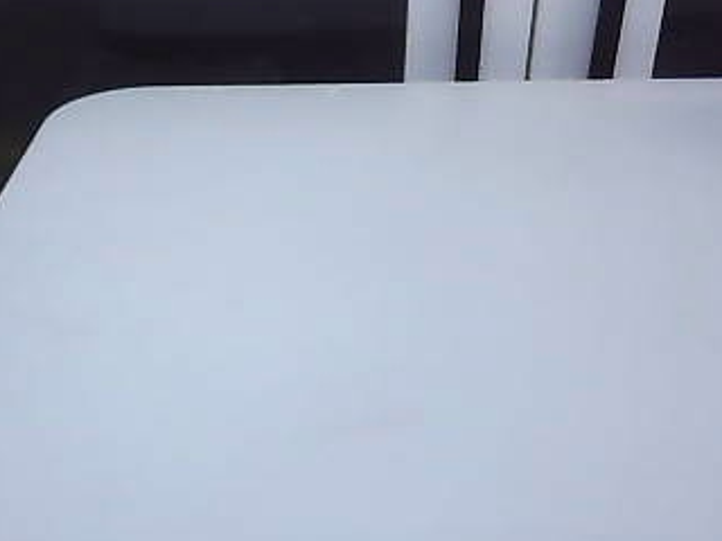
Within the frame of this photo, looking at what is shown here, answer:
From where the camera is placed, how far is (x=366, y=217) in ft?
1.398

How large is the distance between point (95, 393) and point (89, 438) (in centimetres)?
2.2

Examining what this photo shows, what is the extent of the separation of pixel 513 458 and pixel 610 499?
0.028 meters

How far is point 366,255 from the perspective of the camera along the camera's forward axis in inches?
15.66

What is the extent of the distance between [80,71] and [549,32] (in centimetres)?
26.8

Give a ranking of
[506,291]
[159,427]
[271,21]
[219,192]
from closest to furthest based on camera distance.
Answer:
[159,427] < [506,291] < [219,192] < [271,21]

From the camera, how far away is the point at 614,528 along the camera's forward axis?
274mm

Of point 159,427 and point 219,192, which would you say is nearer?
point 159,427

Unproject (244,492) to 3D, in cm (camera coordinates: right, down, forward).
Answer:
(-3.2, 6.2, 28.2)

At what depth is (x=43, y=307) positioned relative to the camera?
1.192 ft

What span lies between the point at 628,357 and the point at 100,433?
6.71 inches

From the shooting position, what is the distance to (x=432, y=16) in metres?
0.582

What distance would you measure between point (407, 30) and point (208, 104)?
0.416 feet

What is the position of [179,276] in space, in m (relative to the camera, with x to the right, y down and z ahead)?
(-0.069, 0.002, 0.385)

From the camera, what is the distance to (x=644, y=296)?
374mm

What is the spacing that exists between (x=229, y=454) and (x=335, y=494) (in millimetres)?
36

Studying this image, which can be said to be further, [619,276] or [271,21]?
[271,21]

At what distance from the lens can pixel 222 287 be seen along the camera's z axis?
0.377m

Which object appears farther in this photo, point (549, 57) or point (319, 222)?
point (549, 57)

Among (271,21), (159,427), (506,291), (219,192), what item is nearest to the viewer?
(159,427)

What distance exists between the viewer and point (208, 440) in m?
0.301

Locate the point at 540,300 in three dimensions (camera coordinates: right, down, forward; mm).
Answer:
(63, 11, 370)

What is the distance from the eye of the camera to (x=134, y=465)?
0.290 meters
